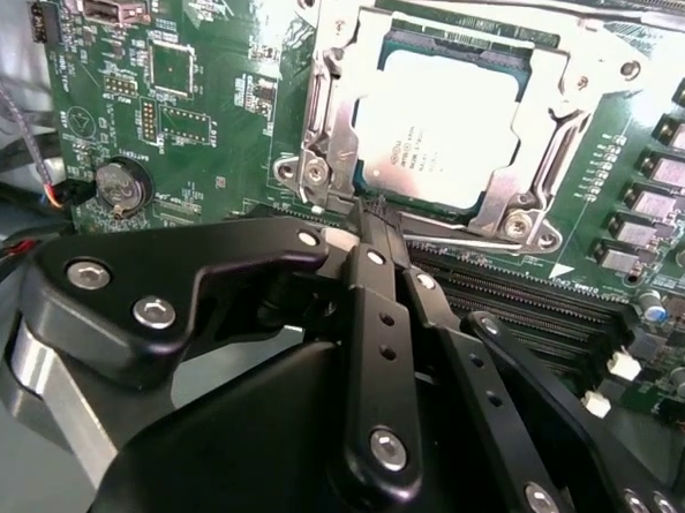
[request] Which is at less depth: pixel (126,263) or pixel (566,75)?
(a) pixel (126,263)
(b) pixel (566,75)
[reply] (a)
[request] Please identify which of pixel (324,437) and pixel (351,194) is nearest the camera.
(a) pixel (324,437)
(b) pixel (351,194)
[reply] (a)
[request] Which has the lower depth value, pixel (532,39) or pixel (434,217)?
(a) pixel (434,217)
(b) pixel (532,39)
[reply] (b)
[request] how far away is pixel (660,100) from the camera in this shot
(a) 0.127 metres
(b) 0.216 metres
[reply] (a)
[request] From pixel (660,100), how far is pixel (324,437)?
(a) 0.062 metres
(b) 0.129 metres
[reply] (b)
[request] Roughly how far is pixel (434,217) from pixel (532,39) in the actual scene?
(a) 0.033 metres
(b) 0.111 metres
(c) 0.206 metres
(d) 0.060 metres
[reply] (d)
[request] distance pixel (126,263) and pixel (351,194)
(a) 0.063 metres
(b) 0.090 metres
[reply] (b)
